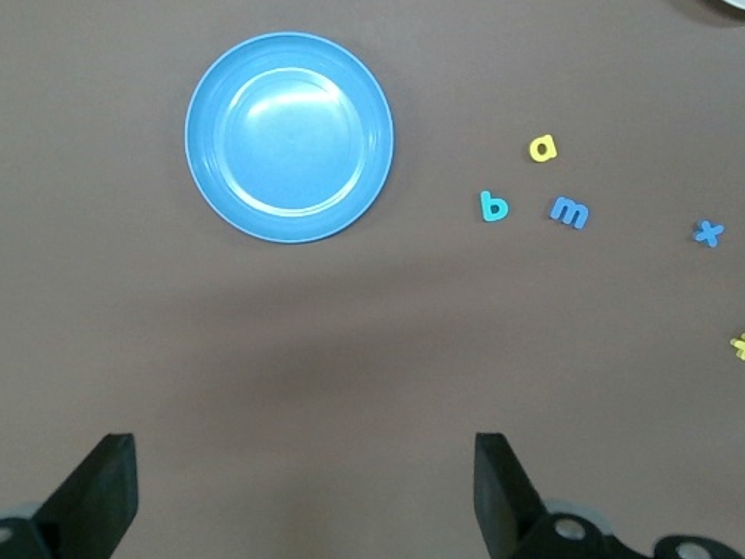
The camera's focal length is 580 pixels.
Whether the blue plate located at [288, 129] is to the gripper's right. No
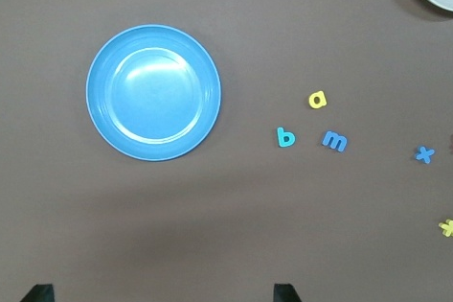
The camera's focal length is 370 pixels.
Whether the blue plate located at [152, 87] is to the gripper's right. No
